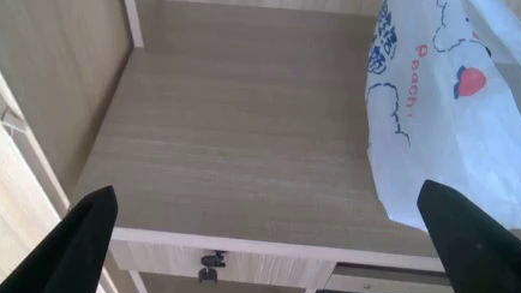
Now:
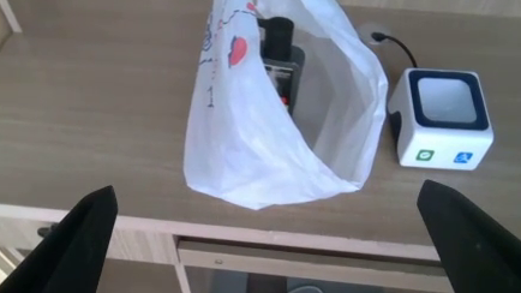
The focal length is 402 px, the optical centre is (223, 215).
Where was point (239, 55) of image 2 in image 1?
[474, 87]
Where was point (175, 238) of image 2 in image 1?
[336, 264]
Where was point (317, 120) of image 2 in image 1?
hidden
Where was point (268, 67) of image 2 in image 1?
hidden
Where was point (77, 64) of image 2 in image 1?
[209, 82]
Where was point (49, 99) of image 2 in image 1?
[192, 119]
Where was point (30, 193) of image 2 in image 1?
[203, 221]
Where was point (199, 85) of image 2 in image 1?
[376, 110]
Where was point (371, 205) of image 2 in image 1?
out of view
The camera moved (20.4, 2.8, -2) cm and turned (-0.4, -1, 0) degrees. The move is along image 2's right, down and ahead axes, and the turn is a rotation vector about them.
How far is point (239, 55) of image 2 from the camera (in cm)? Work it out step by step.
Same point in image 1: (474, 87)
Lens distortion: too large to triangulate
Depth ≈ 35.1 cm
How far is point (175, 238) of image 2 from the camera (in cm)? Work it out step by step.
Same point in image 1: (336, 264)
Lens distortion: small
Corrected for the turn = (336, 264) rotated by (0.4, 1, 0) degrees = (344, 261)
Parallax in x = 344 − 175 = 169 px
Pixels from centre = 344 − 223 = 121 px
Depth = (focal length × move right − pixels from centre × move ahead) ÷ parallax = (402 × 20.4 − 121 × (-2)) ÷ 169 = (8200.8 − (-242)) ÷ 169 = 8442.8 ÷ 169 = 50.0 cm
